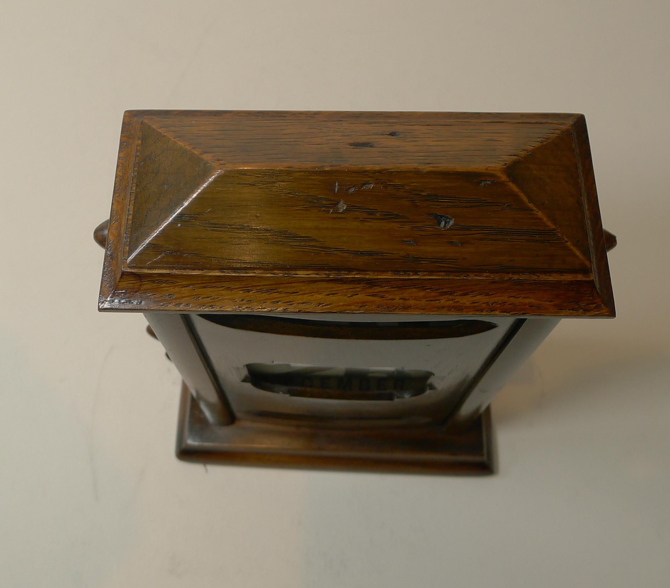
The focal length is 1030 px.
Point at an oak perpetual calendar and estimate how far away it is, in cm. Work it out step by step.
Position in the image: (352, 276)
Edge pixels: (103, 288), (605, 259)
Size in pixels = sqrt((605 - 103)^2 + (288 - 259)^2) = 503 px
True size ≈ 14.3 cm
Depth = focal length * true size / size in pixels = 1030 * 14.3 / 503 = 29.3 cm
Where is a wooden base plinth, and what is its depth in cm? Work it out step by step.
Position in the image: (335, 446)
Edge pixels: (177, 438), (490, 454)
Size in pixels = sqrt((490 - 177)^2 + (454 - 438)^2) = 313 px
True size ≈ 12.9 cm
Depth = focal length * true size / size in pixels = 1030 * 12.9 / 313 = 42.5 cm
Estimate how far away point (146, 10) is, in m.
0.506
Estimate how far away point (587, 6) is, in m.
0.507
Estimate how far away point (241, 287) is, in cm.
28.9
